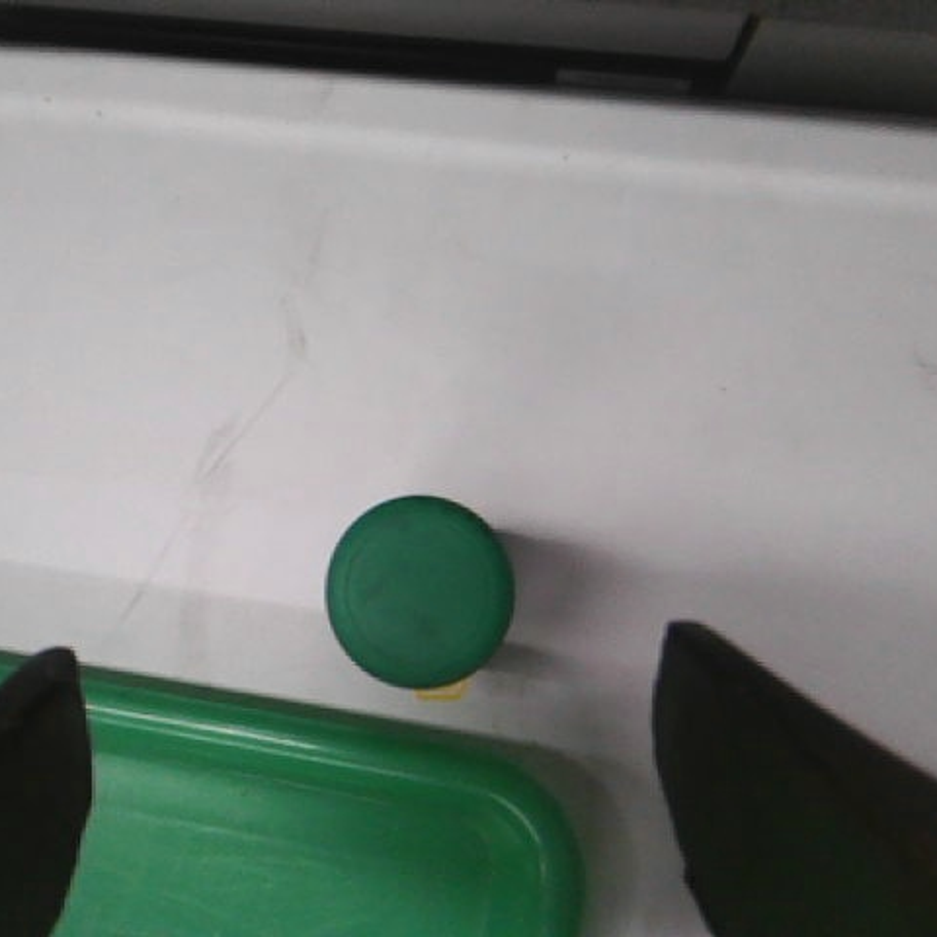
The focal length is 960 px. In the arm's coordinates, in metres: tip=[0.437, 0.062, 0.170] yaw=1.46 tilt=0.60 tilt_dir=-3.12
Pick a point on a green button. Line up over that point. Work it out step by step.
Green button: pixel (420, 580)
Going straight down, the gripper lands at: (419, 694)
Gap right in the picture ≈ 0.001 m
Gap up in the picture ≈ 0.022 m
Picture right, in the arm's axes = (cos(yaw), sin(yaw)) = (cos(1.46), sin(1.46)) = (0.111, 0.994)
Picture up, in the arm's axes = (-sin(yaw), cos(yaw)) = (-0.994, 0.111)
Move = gap right × picture right + gap up × picture up = 0.001 × (0.111, 0.994) + 0.022 × (-0.994, 0.111) = (-0.022, 0.003) m
New position = tip + move = (0.437, 0.062) + (-0.022, 0.003) = (0.415, 0.065) m
Length of the move = √((-0.022)² + 0.003²) = 0.022 m
Already lined up (within 0.02 m)? 0.022 ≥ 0.02, so no
